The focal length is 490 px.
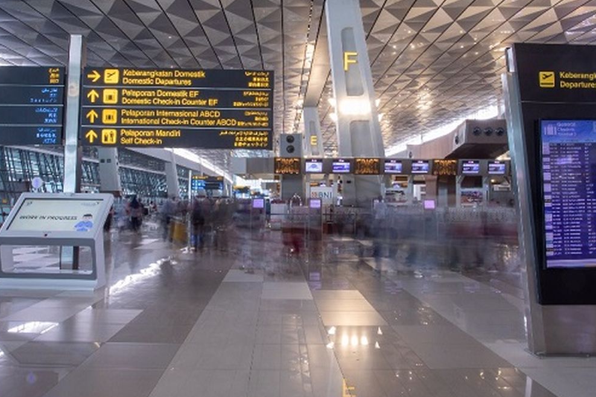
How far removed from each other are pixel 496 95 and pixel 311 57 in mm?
19995

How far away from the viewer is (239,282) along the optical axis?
9.82m

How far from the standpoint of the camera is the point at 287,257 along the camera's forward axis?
13.9 metres

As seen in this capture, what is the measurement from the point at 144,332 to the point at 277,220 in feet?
52.3

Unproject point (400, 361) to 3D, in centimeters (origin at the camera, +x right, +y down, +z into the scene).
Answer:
(104, 165, 507)

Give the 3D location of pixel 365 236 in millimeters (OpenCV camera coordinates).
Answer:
(2805, 1592, 20675)

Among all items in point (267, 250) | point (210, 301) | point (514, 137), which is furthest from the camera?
point (267, 250)

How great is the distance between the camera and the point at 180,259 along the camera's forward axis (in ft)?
43.6

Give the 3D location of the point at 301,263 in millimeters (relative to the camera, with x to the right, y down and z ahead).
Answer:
(99, 1651, 12549)

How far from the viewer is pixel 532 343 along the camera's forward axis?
17.6 ft

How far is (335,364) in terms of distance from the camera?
4948mm

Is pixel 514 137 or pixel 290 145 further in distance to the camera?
pixel 290 145

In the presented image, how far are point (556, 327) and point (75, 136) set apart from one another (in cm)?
882

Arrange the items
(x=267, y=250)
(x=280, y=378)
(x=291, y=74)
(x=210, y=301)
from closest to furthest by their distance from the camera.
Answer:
1. (x=280, y=378)
2. (x=210, y=301)
3. (x=267, y=250)
4. (x=291, y=74)

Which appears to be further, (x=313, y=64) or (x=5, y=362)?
(x=313, y=64)

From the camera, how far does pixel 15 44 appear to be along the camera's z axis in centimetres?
2560

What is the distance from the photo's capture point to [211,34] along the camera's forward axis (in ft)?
79.1

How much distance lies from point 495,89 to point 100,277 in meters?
36.0

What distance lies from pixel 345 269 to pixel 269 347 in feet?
20.3

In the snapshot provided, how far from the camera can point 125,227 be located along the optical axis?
27476 millimetres

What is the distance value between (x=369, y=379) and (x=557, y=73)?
3853 mm

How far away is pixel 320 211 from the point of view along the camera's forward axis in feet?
68.0
